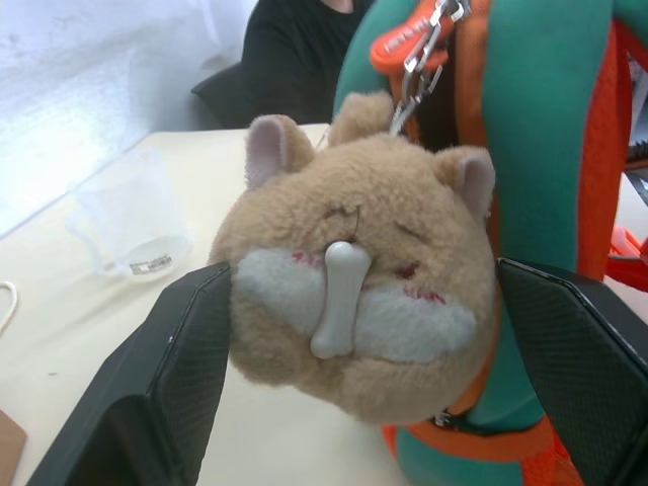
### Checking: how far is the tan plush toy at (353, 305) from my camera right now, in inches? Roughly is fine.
3 in or so.

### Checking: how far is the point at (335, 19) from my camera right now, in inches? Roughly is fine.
34 in or so.

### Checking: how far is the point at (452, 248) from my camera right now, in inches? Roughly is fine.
3 in or so.

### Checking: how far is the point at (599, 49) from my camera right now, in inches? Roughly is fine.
3 in or so.

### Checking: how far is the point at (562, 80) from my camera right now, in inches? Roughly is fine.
4 in or so.

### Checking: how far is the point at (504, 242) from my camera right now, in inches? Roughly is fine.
4 in or so.

